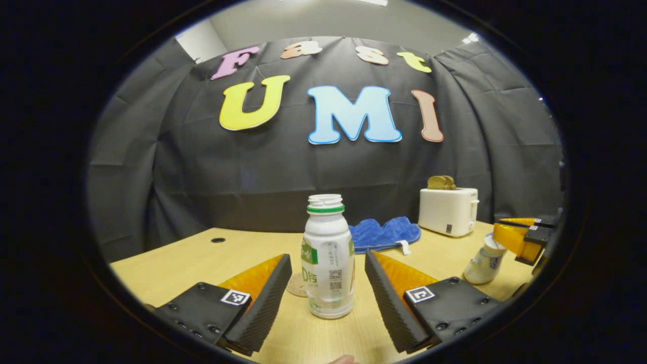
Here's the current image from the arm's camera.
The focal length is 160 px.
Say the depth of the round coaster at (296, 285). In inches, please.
9.9 in from the camera.
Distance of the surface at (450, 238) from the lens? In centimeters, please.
Close to 38.5 cm.
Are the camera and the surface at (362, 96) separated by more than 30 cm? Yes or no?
Yes.
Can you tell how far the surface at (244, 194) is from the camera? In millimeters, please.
596 mm or so.
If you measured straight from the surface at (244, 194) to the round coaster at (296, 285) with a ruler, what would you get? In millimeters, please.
Looks like 468 mm.
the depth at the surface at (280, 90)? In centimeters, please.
It's roughly 57.8 cm from the lens.
